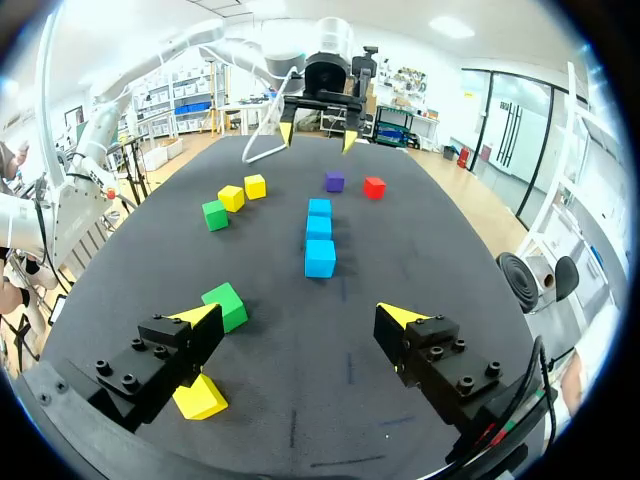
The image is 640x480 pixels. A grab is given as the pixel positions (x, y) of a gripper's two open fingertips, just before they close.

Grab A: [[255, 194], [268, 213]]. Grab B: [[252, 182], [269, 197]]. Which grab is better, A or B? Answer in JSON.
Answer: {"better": "B", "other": "finger_hits_object"}

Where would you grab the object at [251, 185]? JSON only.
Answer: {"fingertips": [[240, 193], [268, 188]]}

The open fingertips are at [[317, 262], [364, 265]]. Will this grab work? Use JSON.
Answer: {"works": false, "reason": "finger_hits_object"}

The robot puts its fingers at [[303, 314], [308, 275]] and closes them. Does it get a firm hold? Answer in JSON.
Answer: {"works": false, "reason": "finger_hits_object"}

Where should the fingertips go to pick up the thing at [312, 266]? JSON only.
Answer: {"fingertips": [[297, 262], [341, 264]]}

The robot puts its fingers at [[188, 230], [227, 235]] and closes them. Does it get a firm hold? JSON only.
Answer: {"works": false, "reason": "slips"}

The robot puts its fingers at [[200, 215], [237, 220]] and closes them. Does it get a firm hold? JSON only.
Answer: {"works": true}

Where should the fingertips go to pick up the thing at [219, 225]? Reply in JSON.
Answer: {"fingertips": [[200, 225], [232, 214]]}

